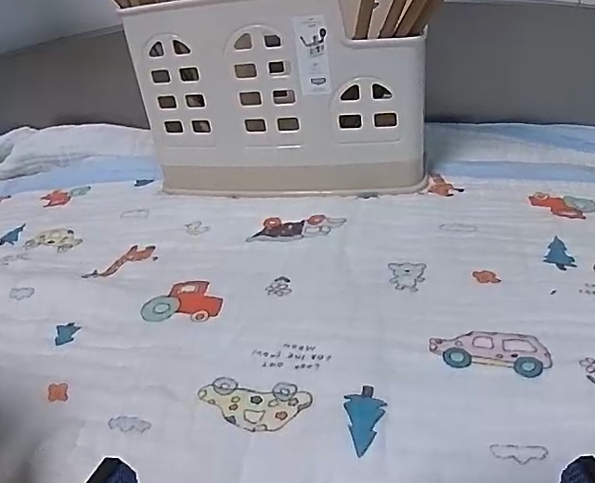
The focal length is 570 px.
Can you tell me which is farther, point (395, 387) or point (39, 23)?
point (39, 23)

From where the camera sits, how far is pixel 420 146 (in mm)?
366

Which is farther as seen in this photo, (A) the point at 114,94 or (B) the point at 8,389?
(A) the point at 114,94

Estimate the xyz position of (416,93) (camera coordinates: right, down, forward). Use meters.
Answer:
(0.072, -0.093, 0.343)

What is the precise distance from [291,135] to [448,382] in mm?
199

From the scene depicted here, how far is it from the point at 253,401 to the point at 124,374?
0.069m

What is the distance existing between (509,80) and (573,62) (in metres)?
0.056

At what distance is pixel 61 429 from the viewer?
0.773 ft

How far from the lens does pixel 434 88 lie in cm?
43.9

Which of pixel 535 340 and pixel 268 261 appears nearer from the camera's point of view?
pixel 535 340

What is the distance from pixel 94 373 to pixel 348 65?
8.84 inches

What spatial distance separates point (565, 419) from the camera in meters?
0.207

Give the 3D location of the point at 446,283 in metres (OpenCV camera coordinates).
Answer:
(0.078, 0.021, 0.291)

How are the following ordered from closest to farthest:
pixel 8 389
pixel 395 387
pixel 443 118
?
pixel 395 387
pixel 8 389
pixel 443 118

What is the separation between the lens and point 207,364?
0.855ft

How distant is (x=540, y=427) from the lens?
0.676ft

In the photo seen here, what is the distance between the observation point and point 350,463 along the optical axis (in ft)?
0.672

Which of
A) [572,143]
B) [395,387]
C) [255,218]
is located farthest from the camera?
[572,143]

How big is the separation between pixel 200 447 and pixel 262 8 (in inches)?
9.54

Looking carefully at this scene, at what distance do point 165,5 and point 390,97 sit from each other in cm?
15.1

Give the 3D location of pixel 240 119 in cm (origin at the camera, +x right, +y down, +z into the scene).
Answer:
(-3.8, -8.1, 37.0)

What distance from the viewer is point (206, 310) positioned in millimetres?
295

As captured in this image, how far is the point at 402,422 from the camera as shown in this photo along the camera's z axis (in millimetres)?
219
